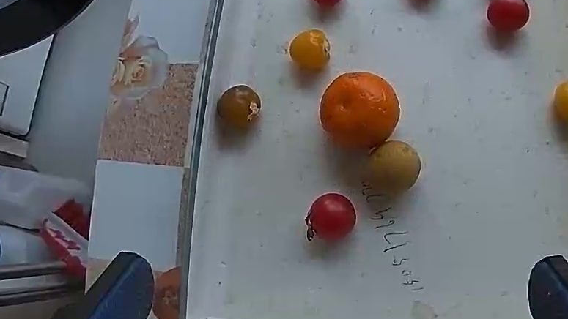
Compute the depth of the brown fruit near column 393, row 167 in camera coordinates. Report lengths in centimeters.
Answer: 21.2 centimeters
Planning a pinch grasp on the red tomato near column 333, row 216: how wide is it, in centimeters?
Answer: 2.4 centimeters
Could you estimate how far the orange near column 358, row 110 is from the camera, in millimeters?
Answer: 211 millimeters
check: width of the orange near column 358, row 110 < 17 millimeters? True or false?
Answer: False
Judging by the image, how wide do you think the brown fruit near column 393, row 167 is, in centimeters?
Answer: 2.5 centimeters
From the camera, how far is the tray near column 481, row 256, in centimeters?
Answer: 21.9 centimeters
